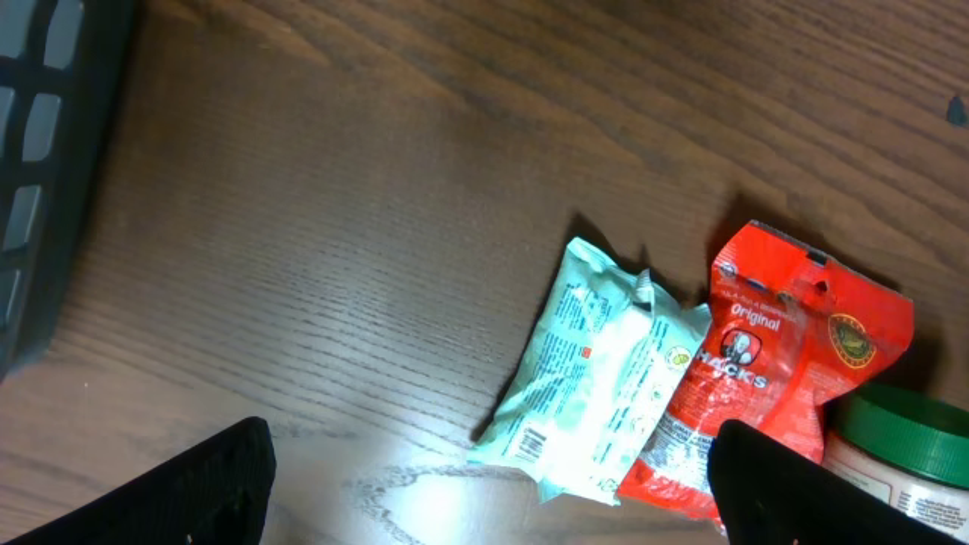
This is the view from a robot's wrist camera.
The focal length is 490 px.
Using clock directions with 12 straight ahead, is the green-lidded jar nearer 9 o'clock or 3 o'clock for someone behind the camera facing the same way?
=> 3 o'clock
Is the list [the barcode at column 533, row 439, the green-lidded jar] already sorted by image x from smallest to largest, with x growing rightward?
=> yes
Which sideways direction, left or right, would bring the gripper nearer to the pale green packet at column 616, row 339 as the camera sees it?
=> right
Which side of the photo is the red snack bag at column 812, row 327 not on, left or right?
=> left
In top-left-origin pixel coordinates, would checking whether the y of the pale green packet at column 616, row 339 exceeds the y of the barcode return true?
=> no
